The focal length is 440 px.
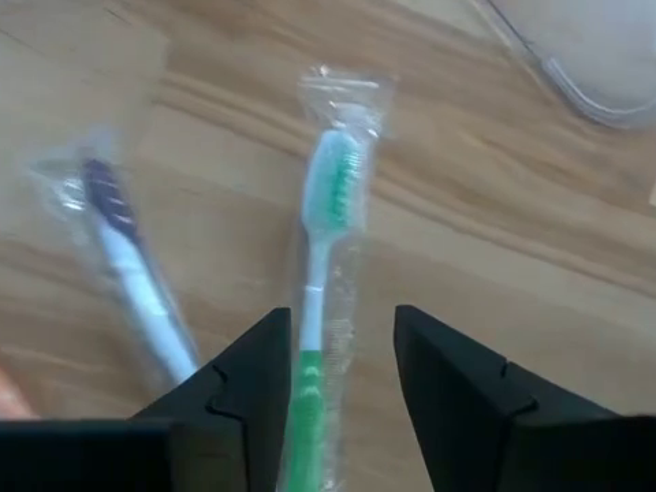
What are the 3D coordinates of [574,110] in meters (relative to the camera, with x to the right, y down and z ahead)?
(0.083, -0.046, 0.152)

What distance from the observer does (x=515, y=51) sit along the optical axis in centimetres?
14.9

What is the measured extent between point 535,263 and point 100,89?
14.7 centimetres

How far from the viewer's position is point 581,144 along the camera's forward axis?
0.499 feet

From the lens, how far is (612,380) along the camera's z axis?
15.2 cm

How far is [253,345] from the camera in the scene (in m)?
0.080

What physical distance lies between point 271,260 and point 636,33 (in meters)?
0.144

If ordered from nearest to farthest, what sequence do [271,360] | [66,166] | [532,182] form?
[271,360] < [66,166] < [532,182]

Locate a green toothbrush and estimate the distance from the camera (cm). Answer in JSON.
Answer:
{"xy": [320, 295], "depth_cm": 13.6}

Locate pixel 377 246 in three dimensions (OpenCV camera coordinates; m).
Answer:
(0.016, 0.000, 0.141)

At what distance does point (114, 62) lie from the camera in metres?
0.129

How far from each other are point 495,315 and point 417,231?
38 mm

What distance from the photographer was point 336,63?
14.0 cm

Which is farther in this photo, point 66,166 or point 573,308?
point 573,308

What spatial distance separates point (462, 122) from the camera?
0.146m

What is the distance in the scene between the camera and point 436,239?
0.143 meters

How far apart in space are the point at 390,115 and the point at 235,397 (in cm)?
10.7

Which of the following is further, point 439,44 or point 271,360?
point 439,44
